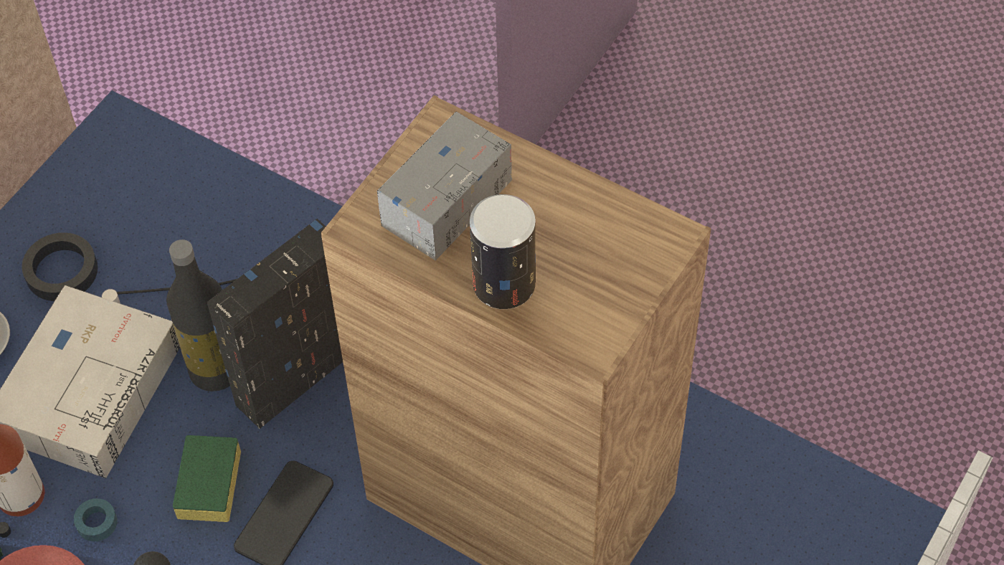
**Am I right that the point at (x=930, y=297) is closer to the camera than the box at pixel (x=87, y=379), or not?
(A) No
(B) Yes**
A

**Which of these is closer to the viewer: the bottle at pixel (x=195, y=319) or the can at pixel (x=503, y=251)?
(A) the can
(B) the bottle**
A

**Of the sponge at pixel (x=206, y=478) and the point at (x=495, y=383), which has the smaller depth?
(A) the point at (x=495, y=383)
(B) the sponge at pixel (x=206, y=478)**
A

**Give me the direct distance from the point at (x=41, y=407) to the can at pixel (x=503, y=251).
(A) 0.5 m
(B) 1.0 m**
B

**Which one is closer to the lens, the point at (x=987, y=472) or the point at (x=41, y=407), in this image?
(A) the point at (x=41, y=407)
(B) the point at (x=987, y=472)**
A

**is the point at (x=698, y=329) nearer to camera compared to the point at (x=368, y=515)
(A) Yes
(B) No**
B

